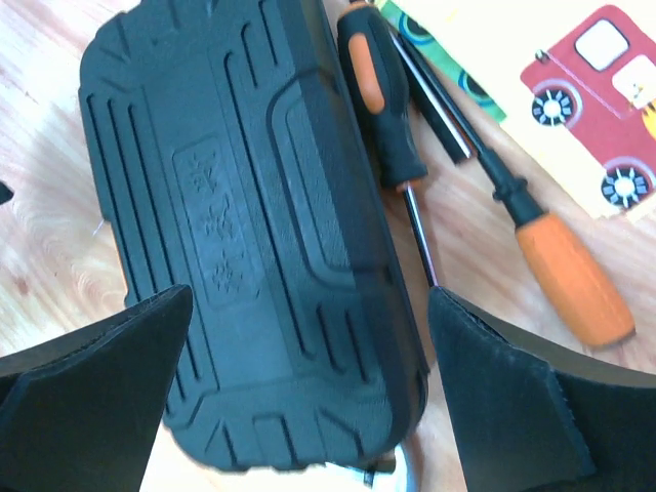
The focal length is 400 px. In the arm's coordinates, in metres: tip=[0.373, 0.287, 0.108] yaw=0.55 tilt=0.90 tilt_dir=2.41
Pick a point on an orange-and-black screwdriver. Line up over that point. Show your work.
Orange-and-black screwdriver: pixel (372, 67)
Spot straight below the gripper: (327, 288)
Gap right in the image ≈ 0.011 m
Gap up in the image ≈ 0.107 m
Image right, in the arm's axes = (cos(yaw), sin(yaw)) = (cos(0.55), sin(0.55)) = (0.853, 0.523)
Image up, in the arm's axes = (-sin(yaw), cos(yaw)) = (-0.523, 0.853)
Move = gap right · image right + gap up · image up = 0.011 · (0.853, 0.523) + 0.107 · (-0.523, 0.853) = (-0.047, 0.097) m
Target = tip + move = (0.373, 0.287) + (-0.047, 0.097) = (0.326, 0.384) m
Length of the move = √((-0.047)² + 0.097²) = 0.108 m
Already lined up (within 0.02 m)? 0.108 ≥ 0.02, so no
